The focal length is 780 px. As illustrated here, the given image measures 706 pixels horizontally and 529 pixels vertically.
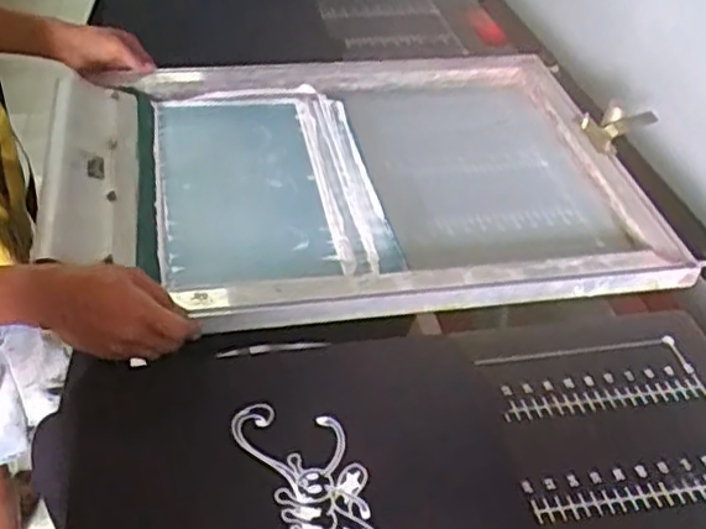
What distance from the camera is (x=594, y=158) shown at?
989 millimetres

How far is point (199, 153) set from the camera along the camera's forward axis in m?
1.013

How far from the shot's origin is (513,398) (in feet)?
2.334

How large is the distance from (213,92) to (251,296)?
0.426m

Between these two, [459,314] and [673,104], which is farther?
[673,104]

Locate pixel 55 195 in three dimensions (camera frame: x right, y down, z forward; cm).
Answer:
(-32.8, -7.5, 84.8)

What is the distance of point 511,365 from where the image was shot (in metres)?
0.737

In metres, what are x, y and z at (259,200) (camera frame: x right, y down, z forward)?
(-0.113, -0.076, 0.935)

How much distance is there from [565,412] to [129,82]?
733 millimetres

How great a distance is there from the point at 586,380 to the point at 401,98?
0.521 meters

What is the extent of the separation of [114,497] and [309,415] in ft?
0.578

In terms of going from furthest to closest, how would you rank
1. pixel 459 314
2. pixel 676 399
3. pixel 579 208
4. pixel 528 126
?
pixel 528 126 → pixel 579 208 → pixel 459 314 → pixel 676 399

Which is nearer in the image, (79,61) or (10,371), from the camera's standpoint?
(10,371)

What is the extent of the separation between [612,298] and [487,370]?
0.611 ft

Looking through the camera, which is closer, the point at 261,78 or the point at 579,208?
the point at 579,208

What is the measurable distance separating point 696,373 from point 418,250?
1.003 ft

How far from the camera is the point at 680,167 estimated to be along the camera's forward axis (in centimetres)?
96.4

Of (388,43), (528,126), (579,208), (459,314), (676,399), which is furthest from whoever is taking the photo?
(388,43)

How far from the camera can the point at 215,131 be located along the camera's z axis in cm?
104.5

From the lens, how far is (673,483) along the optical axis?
652 mm

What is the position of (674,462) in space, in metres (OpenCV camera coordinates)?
(0.268, 0.166, 0.665)

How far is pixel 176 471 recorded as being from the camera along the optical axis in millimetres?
613

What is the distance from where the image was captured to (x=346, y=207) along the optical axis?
919 mm
